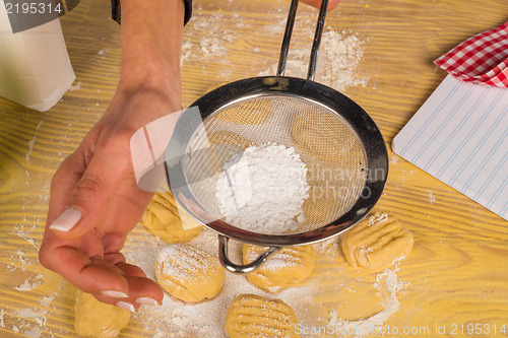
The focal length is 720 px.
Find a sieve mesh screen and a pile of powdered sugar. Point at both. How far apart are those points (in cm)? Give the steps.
Sieve mesh screen: at (288, 130), depth ≈ 51.7 cm
Pile of powdered sugar: at (263, 189), depth ≈ 48.7 cm
Gap in the image plane ≈ 4.5 cm
Depth gap = 51.7 - 48.7 = 3.0 cm
Straight-line distance = sqrt(gap in the image plane^2 + depth gap^2) = sqrt(4.5^2 + 3.0^2) = 5.4 cm
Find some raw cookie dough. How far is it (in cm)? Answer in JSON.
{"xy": [279, 266], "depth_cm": 50.4}
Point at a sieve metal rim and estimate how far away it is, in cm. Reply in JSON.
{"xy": [281, 90], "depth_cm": 49.2}
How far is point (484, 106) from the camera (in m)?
0.61
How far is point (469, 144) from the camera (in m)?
0.58
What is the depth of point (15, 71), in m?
0.56
